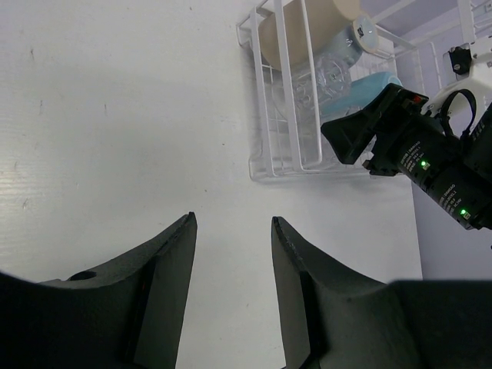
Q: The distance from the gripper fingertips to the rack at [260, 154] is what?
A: around 34.4 centimeters
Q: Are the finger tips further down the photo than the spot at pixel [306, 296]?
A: no
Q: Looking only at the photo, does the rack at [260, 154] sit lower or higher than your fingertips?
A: higher
